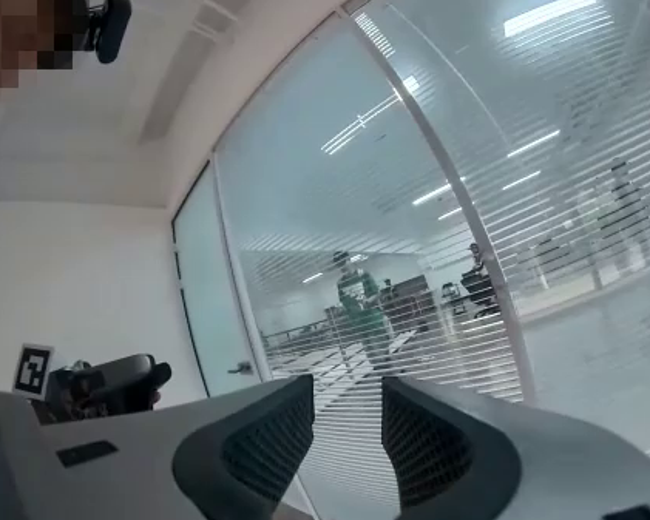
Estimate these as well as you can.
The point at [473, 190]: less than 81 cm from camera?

Yes

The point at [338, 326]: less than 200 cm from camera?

Yes

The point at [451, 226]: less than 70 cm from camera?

Yes

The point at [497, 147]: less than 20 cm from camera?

No

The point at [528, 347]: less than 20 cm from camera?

No

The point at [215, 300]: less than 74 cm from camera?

No

